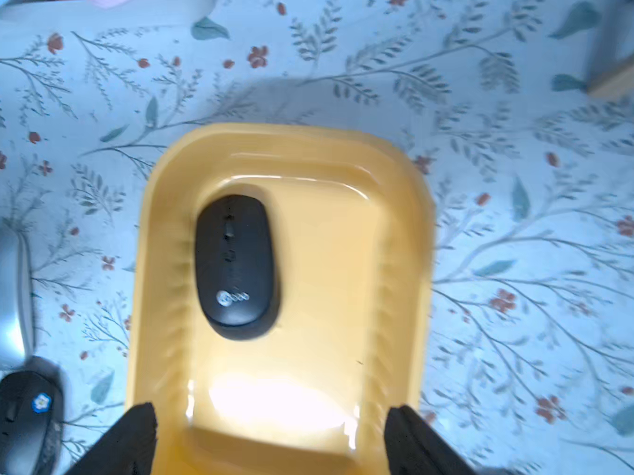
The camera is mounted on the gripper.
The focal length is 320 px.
**The black mouse near [232, 252] vs. the dark mouse near [20, 438]: which is closer to the gripper fingertips?**
the black mouse

**Which side of the image should the white tray near [179, 7] move toward to become horizontally centred?**
right

**If the gripper travels 0.1 meters the way it's pointing, do its fingertips stop short of the point level with the white tray near [179, 7]? Answer yes or no.**
yes

**With respect to the image's vertical axis, is the dark mouse near [20, 438] displaced down or up from the white tray near [179, 7]?**
down

